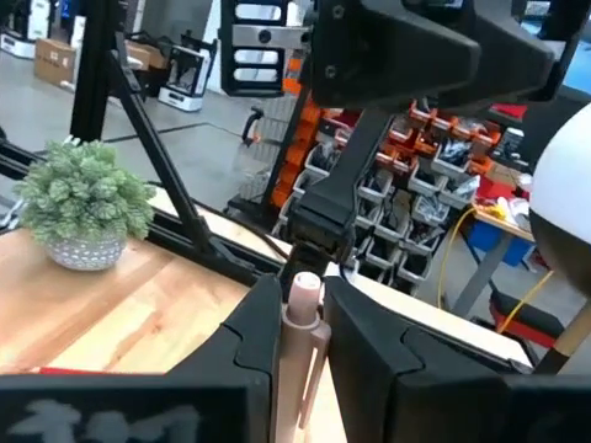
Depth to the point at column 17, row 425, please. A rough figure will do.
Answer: 3 cm
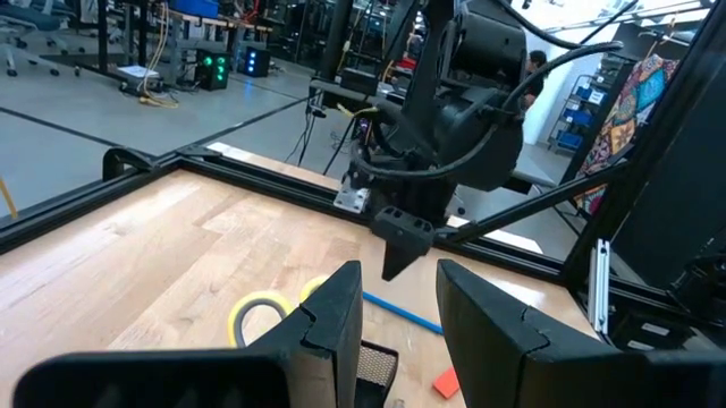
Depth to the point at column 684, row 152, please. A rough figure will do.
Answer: 293 cm
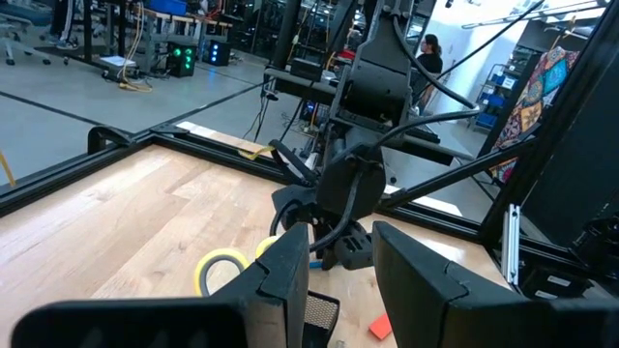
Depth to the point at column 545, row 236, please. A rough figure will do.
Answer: 320 cm
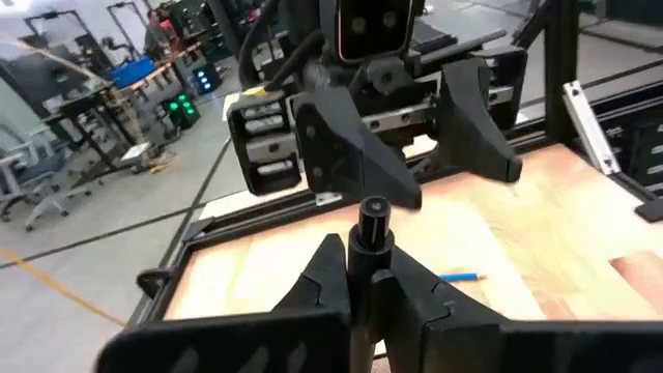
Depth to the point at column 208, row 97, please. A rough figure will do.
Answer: 554 cm
